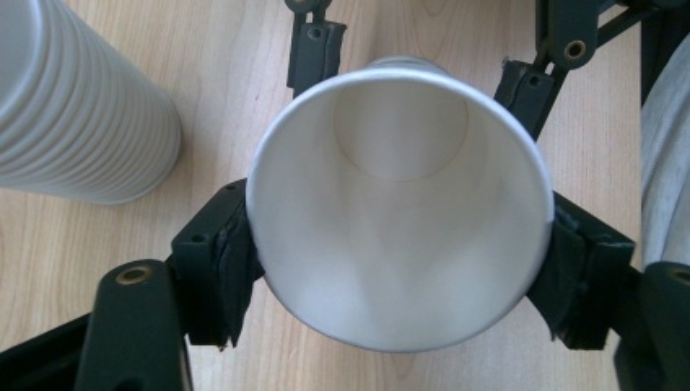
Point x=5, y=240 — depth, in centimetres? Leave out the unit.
18.4
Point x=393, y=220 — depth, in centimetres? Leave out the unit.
13.5
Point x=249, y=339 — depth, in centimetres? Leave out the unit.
18.1
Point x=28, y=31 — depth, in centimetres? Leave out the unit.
9.9
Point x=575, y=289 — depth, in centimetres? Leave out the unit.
7.0
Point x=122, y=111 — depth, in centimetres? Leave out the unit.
14.2
